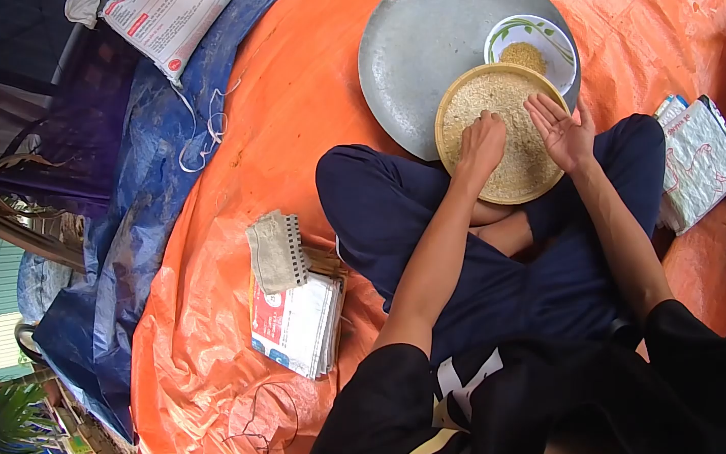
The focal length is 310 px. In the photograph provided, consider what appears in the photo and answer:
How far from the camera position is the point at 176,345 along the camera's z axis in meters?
0.92

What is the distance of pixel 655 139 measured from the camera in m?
0.35

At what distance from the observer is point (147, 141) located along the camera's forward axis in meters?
0.84

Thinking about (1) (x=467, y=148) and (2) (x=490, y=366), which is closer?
(2) (x=490, y=366)

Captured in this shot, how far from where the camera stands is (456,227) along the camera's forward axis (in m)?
0.44

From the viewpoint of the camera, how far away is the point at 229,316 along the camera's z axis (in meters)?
0.86

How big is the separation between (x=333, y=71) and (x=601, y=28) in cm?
68.7

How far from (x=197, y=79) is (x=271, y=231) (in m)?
0.61

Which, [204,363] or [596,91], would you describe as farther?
[204,363]

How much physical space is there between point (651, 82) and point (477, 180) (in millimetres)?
560

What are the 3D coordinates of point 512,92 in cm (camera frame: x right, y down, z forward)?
(28.5, -25.3, 50.9)

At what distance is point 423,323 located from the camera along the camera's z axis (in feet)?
1.20

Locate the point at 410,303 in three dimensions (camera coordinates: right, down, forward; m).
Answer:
(0.058, 0.098, 0.385)

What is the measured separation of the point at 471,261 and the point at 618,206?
0.25 meters

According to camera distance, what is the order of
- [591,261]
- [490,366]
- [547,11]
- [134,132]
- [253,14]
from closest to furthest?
[490,366] → [591,261] → [547,11] → [253,14] → [134,132]

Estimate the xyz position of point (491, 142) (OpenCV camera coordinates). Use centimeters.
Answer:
(20.4, -13.2, 45.5)

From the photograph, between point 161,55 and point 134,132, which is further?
point 134,132

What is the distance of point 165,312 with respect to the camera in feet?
2.79

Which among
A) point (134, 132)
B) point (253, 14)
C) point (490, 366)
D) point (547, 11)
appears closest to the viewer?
point (490, 366)

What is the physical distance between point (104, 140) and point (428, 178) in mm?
1069

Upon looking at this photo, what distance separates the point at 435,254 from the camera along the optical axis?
1.381ft

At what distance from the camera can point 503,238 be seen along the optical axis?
0.54 meters

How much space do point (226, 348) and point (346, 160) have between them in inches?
28.60
